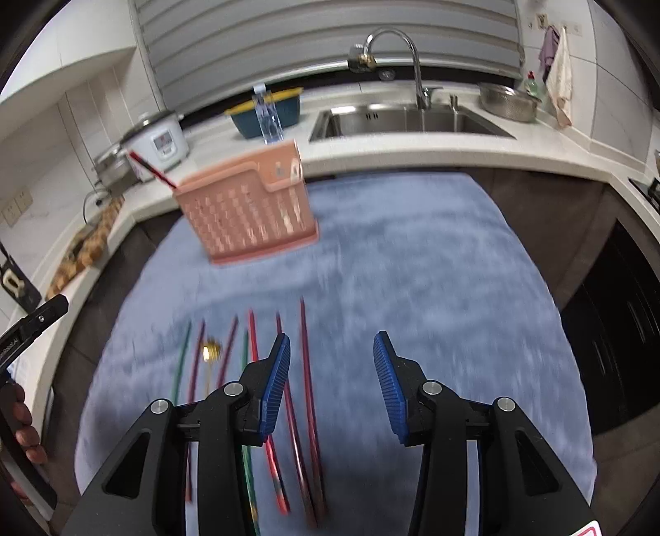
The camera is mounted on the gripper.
Depth comparison of the pale handle at (294, 168) and the spot at pixel (114, 266): the farther is the spot at pixel (114, 266).
In this image, the depth of the spot at pixel (397, 217) is roughly 0.38 meters.
The distance from the camera to the spot at pixel (241, 405) is 0.07 meters.
Along the camera's viewing axis, the spot at pixel (348, 321) is 0.27 meters out.
The depth of the spot at pixel (383, 90) is 0.80 meters.
From the viewpoint of this photo, the spot at pixel (274, 237) is 0.37 meters away.
The camera is separated from the spot at pixel (167, 288) by 0.38 meters.
